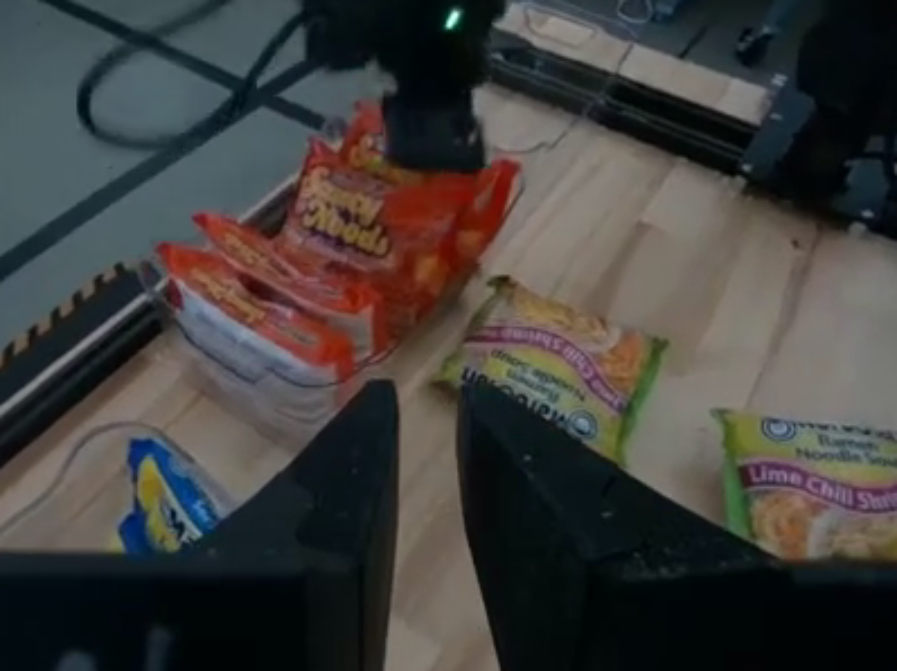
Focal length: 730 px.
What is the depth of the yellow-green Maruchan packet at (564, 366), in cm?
50.0
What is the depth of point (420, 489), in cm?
47.9
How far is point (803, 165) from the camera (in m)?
0.671
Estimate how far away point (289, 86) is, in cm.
228.6
